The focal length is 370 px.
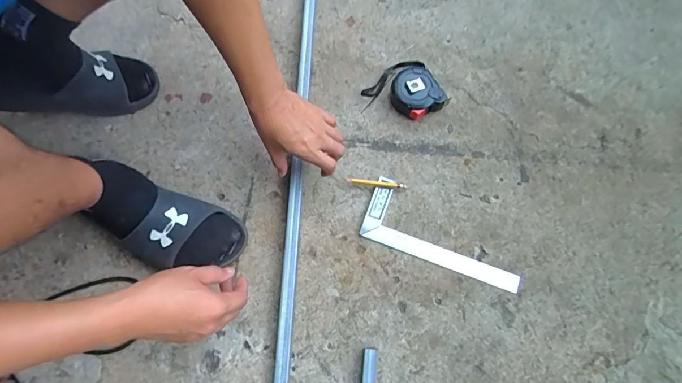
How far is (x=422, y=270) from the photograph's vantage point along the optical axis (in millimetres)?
573

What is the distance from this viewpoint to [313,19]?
2.261ft

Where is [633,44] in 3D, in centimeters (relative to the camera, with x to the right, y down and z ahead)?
(52.4, -26.3, 67.2)

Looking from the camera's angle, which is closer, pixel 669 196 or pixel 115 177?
pixel 115 177

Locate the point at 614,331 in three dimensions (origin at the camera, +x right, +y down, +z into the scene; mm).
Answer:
(398, 204, 545)

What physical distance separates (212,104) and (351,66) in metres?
0.254

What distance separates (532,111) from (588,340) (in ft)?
1.213

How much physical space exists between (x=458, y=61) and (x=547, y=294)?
0.414 metres

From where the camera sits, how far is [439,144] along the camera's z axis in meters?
0.632

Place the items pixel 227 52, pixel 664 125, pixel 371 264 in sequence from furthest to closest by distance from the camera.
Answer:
pixel 664 125
pixel 371 264
pixel 227 52

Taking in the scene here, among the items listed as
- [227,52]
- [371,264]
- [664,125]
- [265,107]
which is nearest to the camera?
[227,52]

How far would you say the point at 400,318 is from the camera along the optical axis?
55.2 centimetres

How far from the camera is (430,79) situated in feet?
2.035

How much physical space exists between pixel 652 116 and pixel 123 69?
89.8 centimetres

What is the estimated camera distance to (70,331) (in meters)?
0.338

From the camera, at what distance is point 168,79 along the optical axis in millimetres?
665

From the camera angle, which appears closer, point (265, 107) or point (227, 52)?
point (227, 52)

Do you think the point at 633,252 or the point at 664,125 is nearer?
the point at 633,252

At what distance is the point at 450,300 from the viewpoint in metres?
0.559

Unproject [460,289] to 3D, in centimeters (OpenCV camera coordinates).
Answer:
(17.9, 14.8, 56.4)

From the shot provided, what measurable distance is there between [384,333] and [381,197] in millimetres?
203

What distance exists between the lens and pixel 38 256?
1.909 feet

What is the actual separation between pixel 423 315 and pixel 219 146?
1.396 ft
